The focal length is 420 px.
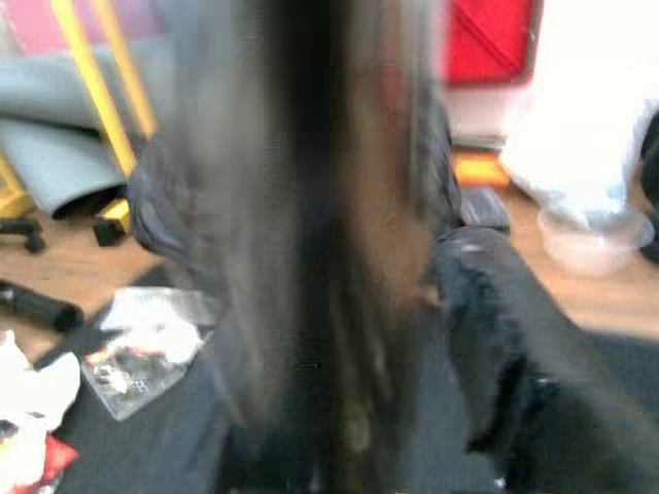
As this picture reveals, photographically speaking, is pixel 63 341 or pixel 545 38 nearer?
pixel 63 341

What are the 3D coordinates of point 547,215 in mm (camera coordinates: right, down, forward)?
(438, -54, 837)

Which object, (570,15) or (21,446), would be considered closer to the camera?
(21,446)

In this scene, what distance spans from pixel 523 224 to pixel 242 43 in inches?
34.43

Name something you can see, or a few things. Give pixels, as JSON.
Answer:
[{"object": "handle", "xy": [310, 247]}]

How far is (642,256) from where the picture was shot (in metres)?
0.714

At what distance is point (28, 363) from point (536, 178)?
3.304ft

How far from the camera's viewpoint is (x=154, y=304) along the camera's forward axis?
73.3 centimetres

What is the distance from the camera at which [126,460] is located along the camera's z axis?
508mm

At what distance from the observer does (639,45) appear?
0.919m

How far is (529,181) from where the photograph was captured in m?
0.880

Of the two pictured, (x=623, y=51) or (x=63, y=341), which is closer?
(x=63, y=341)

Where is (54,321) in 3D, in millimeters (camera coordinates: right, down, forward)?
(-479, 138, 727)

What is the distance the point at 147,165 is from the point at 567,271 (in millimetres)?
717

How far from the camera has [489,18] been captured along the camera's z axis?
36.16 inches

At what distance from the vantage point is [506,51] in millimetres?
940

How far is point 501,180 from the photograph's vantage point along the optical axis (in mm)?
940

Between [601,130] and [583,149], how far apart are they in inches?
1.76
